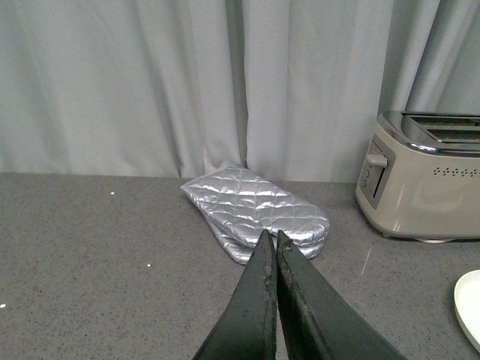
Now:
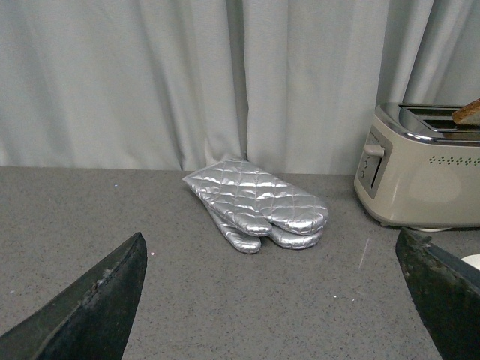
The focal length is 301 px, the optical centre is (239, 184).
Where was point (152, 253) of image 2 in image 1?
[148, 265]
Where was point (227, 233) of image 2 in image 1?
[226, 244]
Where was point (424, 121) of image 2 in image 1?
[428, 130]
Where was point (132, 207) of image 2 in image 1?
[128, 216]
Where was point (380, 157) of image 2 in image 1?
[383, 167]
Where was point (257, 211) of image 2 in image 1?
[257, 222]
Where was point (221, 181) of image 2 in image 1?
[220, 190]
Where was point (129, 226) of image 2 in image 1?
[125, 236]
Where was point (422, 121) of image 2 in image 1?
[426, 131]
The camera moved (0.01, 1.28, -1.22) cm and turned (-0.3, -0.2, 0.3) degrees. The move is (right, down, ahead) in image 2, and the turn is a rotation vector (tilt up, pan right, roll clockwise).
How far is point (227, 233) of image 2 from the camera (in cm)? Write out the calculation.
Same point in image 1: (226, 244)
Lens distortion: small
Corrected for the turn = (226, 244) rotated by (0.3, 0.2, -0.3) degrees = (227, 242)
Disparity in y = 242 - 233 = 9 px, too small to triangulate
Estimated depth ~ 49.5 cm
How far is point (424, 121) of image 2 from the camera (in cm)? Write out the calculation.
Same point in image 1: (428, 130)
Lens distortion: small
Corrected for the turn = (428, 130) rotated by (0.3, 0.2, -0.3) degrees = (429, 127)
Disparity in y = 127 - 121 = 6 px, too small to triangulate
Estimated depth ~ 48.0 cm
